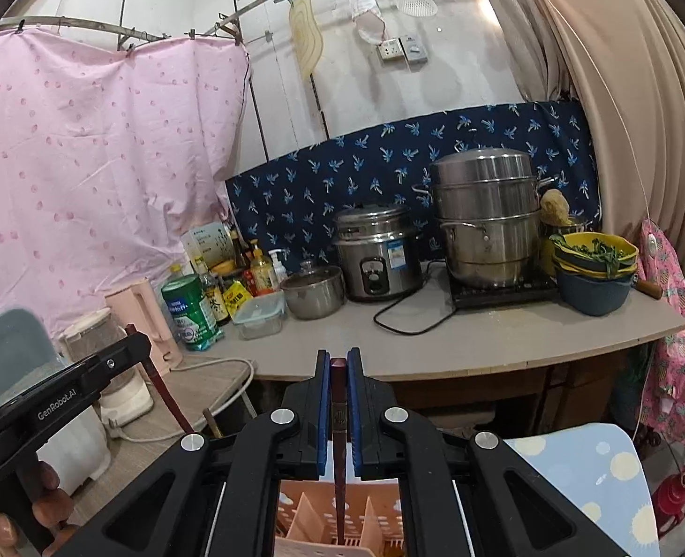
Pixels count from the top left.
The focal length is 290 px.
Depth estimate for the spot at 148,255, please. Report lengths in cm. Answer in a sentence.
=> The estimated depth of the spot at 148,255 from the camera is 77.9 centimetres.
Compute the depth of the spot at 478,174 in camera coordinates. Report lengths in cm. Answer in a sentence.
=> The z-distance from the camera to the spot at 478,174 is 55.6 centimetres.
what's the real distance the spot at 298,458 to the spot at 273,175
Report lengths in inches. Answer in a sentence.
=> The distance separating the spot at 298,458 and the spot at 273,175 is roughly 45.5 inches.
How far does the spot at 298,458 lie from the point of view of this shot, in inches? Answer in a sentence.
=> From where the picture was taken, the spot at 298,458 is about 2.4 inches away.
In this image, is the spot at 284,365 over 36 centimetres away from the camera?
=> Yes
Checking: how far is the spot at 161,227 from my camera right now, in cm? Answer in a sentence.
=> From where the picture was taken, the spot at 161,227 is about 86.1 centimetres away.
